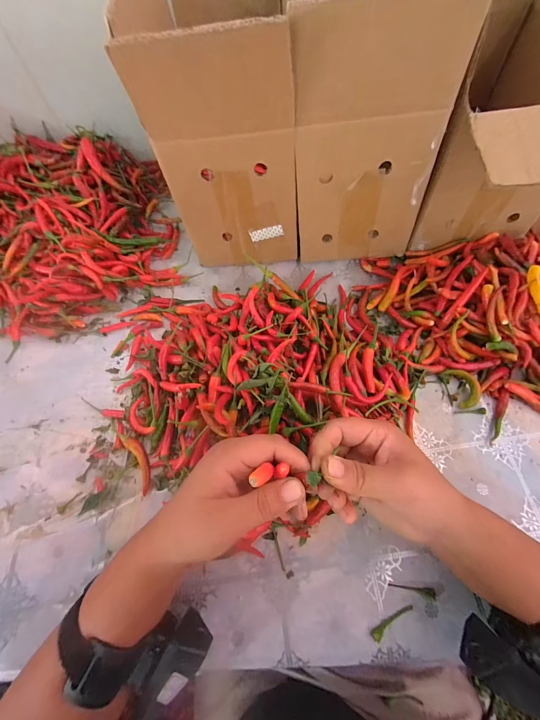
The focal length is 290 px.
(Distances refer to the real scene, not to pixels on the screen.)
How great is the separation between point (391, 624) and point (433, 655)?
37mm

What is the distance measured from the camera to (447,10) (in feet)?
0.644

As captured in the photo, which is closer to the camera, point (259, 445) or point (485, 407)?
point (259, 445)

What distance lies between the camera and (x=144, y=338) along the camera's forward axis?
38.4 centimetres

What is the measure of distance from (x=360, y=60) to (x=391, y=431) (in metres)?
0.288

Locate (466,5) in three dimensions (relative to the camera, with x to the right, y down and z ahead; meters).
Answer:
(0.132, -0.238, 0.194)

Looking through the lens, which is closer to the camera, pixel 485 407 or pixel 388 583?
pixel 388 583

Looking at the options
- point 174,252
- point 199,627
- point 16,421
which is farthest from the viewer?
point 174,252

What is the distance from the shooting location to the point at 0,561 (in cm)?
27.7

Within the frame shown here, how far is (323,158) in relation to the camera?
0.301 metres

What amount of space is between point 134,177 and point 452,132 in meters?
0.470

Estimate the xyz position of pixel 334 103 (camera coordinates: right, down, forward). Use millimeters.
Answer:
(57, -227, 256)

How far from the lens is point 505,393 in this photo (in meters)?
0.322

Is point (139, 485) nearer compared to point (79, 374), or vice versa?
point (139, 485)

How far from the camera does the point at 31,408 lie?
352mm

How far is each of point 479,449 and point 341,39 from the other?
382 mm

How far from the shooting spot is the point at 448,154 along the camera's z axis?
0.986 feet

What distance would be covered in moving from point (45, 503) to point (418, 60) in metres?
0.525

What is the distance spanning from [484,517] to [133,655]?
268 millimetres

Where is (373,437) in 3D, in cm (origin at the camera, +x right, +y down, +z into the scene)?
(7.8, 5.9, 21.7)

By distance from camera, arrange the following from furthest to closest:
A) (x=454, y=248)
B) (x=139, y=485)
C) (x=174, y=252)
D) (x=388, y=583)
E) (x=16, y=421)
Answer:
1. (x=174, y=252)
2. (x=454, y=248)
3. (x=16, y=421)
4. (x=139, y=485)
5. (x=388, y=583)

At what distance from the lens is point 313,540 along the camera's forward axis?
0.276 m

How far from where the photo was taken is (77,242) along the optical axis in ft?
1.273
